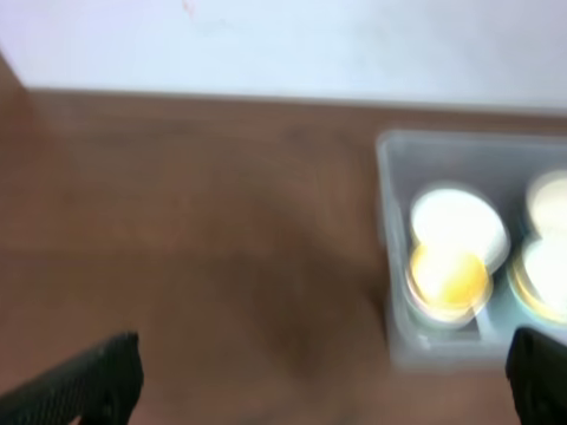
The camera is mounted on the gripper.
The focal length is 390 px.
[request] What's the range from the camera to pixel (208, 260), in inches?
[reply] 21.1 in
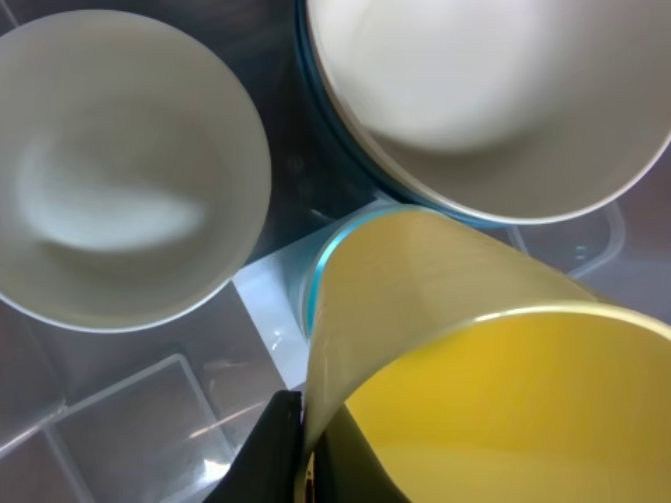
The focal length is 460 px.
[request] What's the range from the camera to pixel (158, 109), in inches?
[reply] 8.5 in
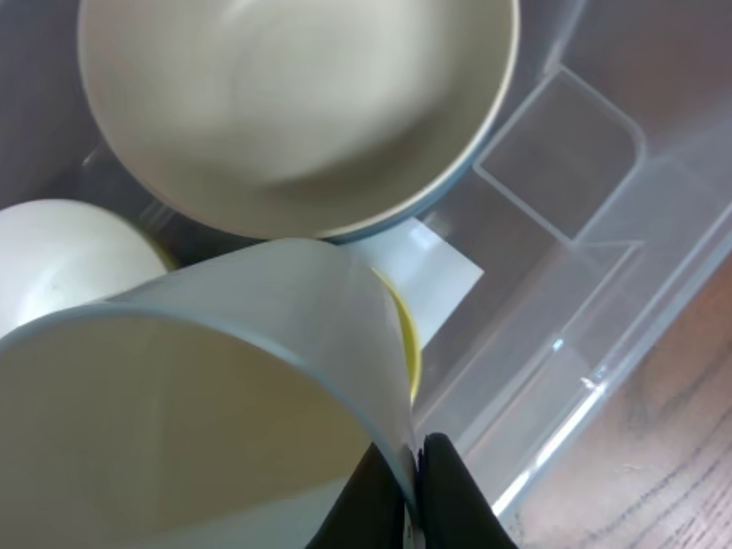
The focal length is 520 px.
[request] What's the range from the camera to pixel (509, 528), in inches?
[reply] 10.6 in
